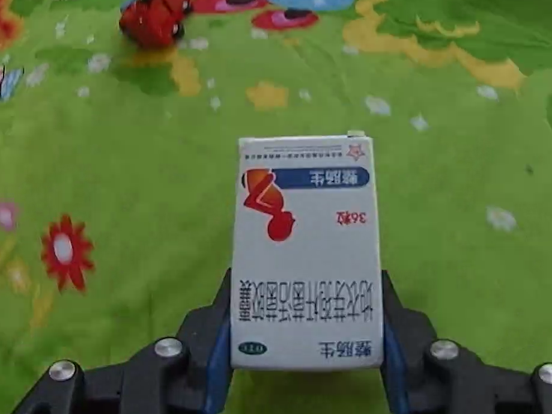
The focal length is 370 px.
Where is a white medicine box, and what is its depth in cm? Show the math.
Position in the image: (304, 228)
Endpoints: (233, 254), (379, 250)
Size in the image = √((379 - 233)² + (254 - 250)²) = 146 px
Actual size ≈ 3.7 cm
Depth = focal length · actual size / size in the image = 370 · 3.7 / 146 = 9.4 cm
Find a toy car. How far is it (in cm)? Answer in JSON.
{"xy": [156, 9], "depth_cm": 18.3}
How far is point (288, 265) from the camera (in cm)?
8.9
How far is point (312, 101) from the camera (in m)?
0.173
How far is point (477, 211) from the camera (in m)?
0.141
